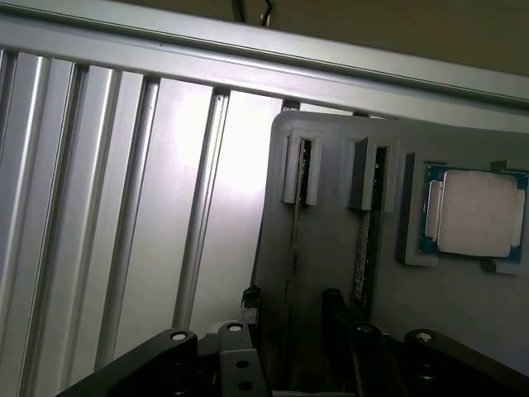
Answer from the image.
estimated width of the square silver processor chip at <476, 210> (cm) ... 4.7
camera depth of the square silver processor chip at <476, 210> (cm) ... 15.9
